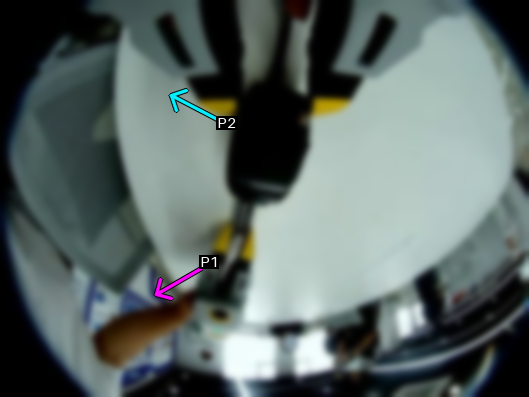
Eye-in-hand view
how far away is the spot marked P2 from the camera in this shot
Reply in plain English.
Roughly 5.1 inches.
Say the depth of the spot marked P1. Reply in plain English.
Roughly 85.2 inches from the viewpoint.
